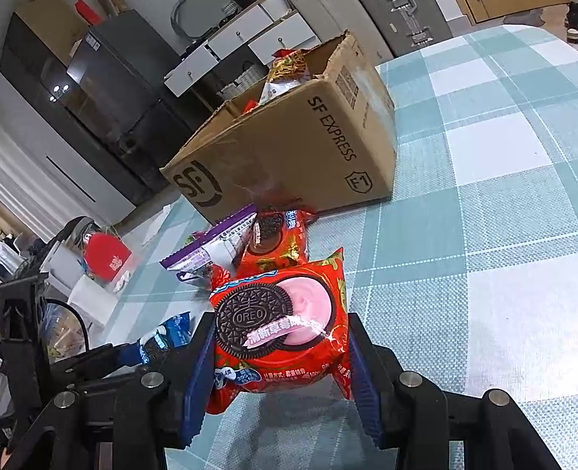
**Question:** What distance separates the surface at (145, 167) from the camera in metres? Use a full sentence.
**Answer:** The camera sees the surface at (145, 167) at a depth of 2.49 m.

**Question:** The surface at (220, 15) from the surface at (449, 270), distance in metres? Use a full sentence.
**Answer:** Measured point to point, the surface at (220, 15) and the surface at (449, 270) are 2.27 m apart.

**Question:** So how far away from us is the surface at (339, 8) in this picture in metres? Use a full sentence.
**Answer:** The estimated depth of the surface at (339, 8) from the camera is 1.23 m.

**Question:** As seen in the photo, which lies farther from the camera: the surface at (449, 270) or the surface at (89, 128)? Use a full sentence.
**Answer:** Between the surface at (449, 270) and the surface at (89, 128), the more distant from the lens is the surface at (89, 128).

